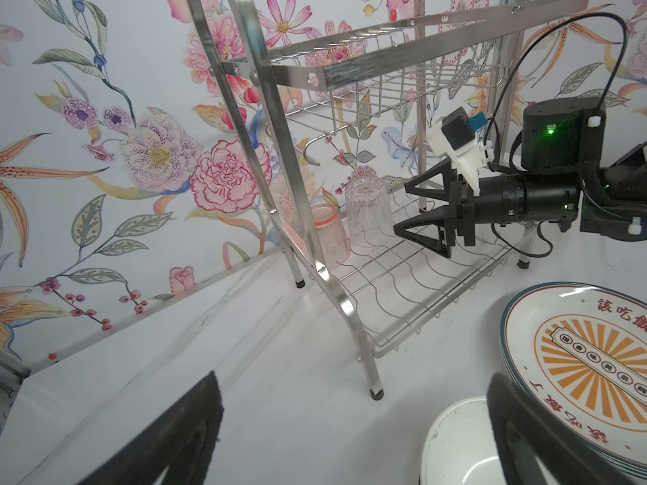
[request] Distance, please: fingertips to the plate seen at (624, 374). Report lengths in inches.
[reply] 14.2
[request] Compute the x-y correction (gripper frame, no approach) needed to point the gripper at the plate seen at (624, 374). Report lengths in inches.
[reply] right 11.5 and down 6.6
